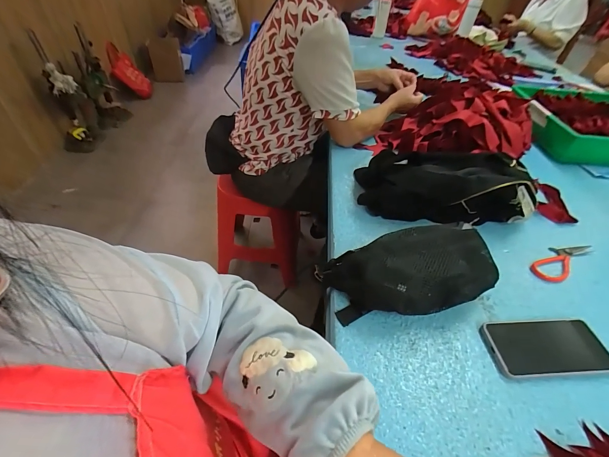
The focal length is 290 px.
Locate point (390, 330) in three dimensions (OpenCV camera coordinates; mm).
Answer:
(125, 149, 429)

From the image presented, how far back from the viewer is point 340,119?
697mm

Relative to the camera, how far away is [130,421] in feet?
0.657

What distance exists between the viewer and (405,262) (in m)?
0.413

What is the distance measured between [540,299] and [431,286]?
9.01 inches

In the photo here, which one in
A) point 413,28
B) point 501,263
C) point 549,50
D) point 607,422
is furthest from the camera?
point 549,50

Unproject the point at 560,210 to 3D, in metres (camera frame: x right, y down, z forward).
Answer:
(0.540, -0.037, 0.617)

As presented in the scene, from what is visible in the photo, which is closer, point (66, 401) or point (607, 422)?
point (66, 401)

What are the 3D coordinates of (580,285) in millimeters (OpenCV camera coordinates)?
(469, 98, 499)

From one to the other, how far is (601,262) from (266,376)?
0.656 metres

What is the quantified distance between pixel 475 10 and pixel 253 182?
1.345 metres

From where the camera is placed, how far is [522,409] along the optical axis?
0.364 meters

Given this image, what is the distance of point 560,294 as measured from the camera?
486mm

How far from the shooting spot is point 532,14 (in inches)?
65.03

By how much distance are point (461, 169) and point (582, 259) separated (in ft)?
0.897

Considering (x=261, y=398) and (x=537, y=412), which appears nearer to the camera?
(x=261, y=398)

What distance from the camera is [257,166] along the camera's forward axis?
2.704 feet

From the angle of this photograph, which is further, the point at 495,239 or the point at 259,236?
the point at 259,236

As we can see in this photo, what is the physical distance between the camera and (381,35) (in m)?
1.480

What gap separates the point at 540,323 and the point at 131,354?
536mm

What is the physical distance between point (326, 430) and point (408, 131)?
751mm

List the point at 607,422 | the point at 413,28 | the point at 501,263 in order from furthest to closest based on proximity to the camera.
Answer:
1. the point at 413,28
2. the point at 501,263
3. the point at 607,422

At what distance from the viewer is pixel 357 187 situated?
0.652 m
